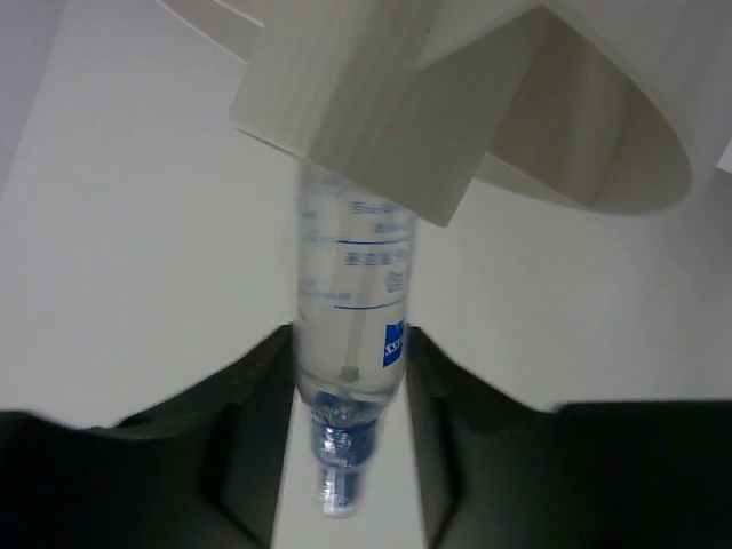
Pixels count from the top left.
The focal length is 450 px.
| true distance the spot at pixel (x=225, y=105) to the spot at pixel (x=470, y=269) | 12.4 inches |
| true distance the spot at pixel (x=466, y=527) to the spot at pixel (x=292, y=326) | 3.3 inches |
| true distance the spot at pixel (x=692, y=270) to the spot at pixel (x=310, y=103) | 17.1 inches |
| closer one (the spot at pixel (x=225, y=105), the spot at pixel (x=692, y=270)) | the spot at pixel (x=692, y=270) |
